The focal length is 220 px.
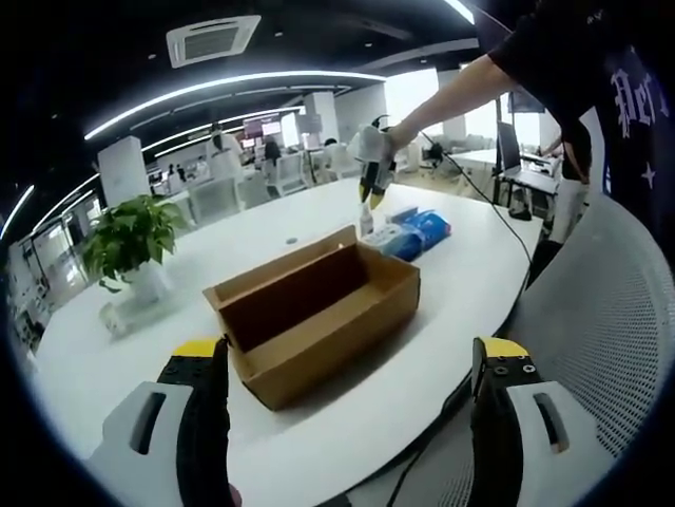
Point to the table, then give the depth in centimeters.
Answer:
(465, 290), 39.1 centimeters

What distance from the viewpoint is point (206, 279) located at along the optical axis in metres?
0.54

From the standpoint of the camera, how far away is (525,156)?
1148 mm

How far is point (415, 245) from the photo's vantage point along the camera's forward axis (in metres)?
0.51

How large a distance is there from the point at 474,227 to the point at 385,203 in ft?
1.25

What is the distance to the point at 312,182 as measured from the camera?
3838mm

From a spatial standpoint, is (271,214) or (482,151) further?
(482,151)

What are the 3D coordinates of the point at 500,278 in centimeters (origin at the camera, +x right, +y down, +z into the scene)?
(33.0, 7.1, 39.7)

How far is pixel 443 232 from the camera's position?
57.2cm

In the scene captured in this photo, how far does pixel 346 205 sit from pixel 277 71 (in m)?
4.38

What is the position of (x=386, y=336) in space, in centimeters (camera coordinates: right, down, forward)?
(6.1, 14.2, 32.6)

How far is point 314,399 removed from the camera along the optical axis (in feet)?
0.81

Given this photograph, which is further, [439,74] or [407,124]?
[439,74]

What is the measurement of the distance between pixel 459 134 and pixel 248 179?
14.585ft

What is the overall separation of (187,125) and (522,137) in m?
7.93

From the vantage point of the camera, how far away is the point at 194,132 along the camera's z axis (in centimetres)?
464.4

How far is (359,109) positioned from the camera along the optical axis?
19.031ft

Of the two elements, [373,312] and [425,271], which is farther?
[425,271]
